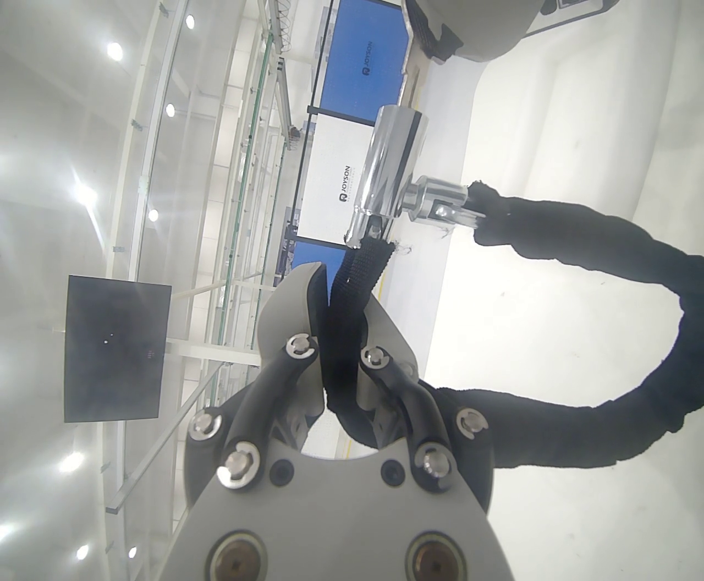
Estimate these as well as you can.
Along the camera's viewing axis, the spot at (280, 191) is 660 cm out.
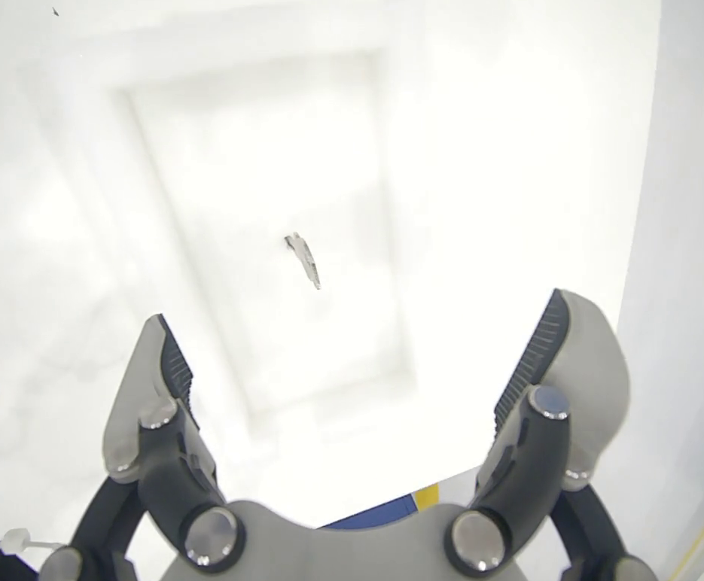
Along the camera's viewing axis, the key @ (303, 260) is 23 cm out.
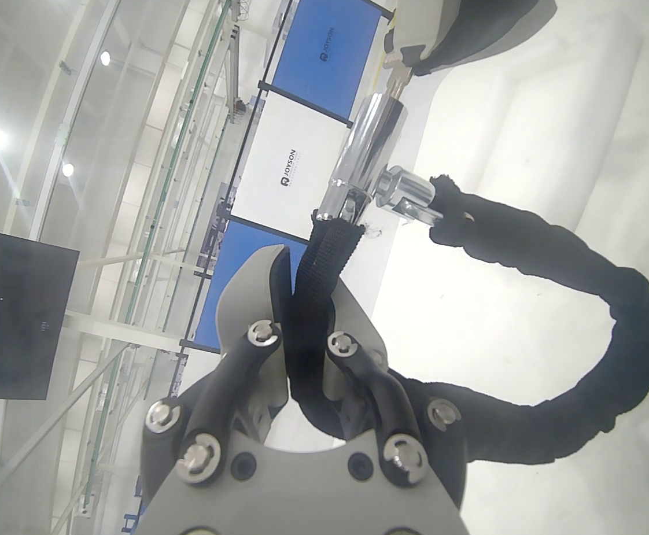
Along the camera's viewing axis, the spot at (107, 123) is 412 cm out.
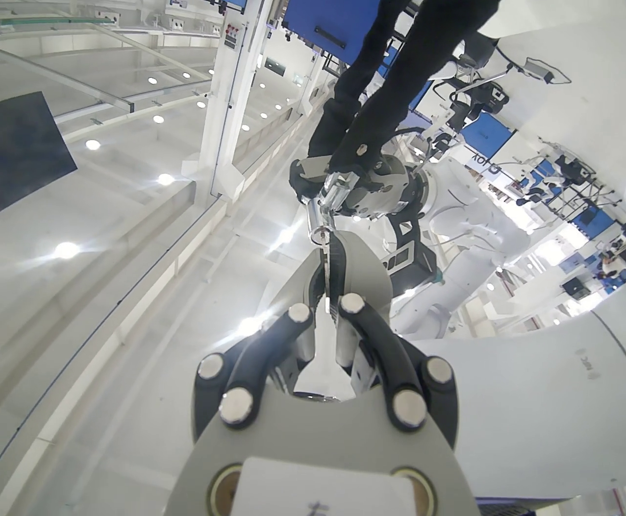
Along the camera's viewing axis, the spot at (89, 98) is 424 cm out.
